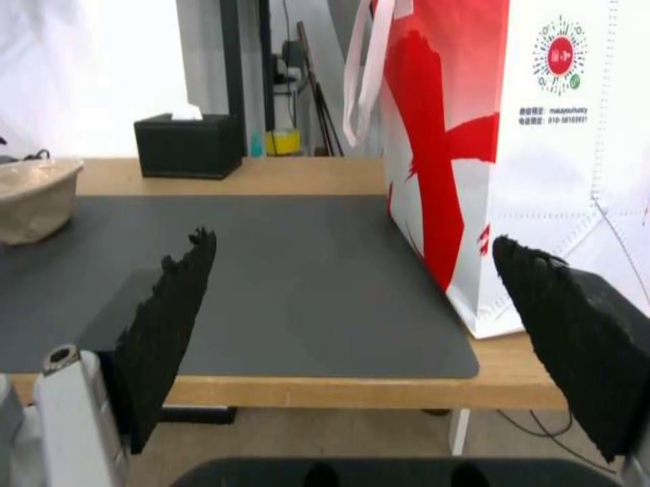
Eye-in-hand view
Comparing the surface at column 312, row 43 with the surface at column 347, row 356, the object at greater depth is the surface at column 312, row 43.
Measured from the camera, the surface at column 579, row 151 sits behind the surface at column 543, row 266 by 7 inches.
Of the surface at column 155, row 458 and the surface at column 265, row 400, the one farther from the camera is the surface at column 155, row 458.
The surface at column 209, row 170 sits 29 inches from the camera.
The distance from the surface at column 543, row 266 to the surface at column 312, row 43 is 121 inches.
